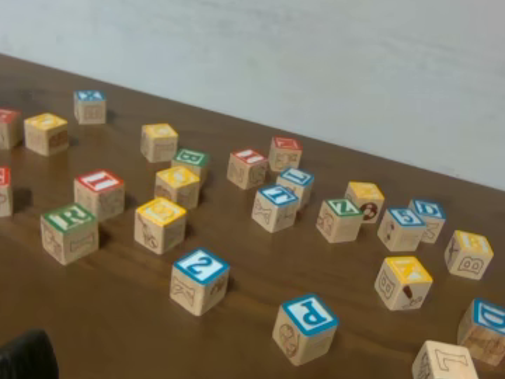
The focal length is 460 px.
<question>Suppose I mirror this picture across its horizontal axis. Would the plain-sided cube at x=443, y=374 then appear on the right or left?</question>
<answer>right</answer>
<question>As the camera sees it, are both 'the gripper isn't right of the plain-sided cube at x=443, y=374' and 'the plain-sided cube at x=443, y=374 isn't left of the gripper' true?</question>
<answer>yes</answer>
